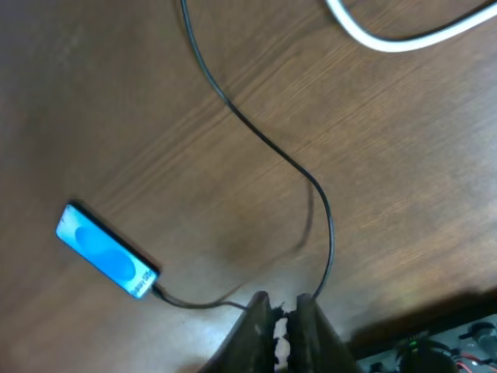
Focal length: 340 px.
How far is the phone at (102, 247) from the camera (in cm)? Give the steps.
Real size: about 15.9 cm
Edges: (62, 214), (149, 287)
Size in the image = sqrt((149 - 62)^2 + (287 - 214)^2) = 114 px
Distance = focal length * real size / size in the image = 340 * 15.9 / 114 = 47.4 cm
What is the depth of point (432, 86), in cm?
29.3
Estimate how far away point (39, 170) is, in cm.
45.5
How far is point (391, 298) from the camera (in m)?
0.39
